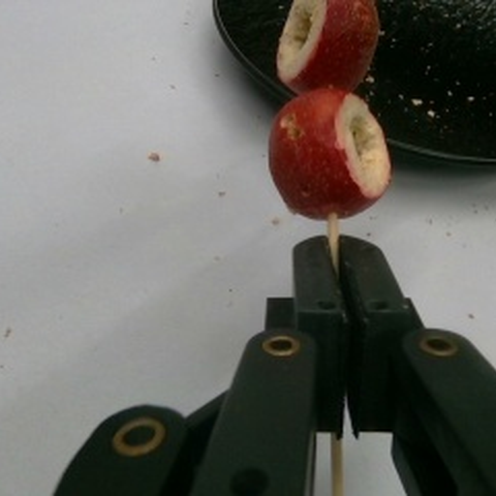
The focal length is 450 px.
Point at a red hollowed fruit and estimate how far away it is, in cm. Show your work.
Position in the image: (327, 147)
Edges: (329, 89), (329, 213)
Size in the image = 213 - 89 = 124 px
Real size ≈ 2.4 cm
Depth = focal length × real size / size in the image = 450 × 2.4 / 124 = 8.7 cm
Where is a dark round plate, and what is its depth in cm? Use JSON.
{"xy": [486, 89], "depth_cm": 22.9}
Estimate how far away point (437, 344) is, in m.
0.072
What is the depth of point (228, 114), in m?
0.203
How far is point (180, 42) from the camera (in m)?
0.231
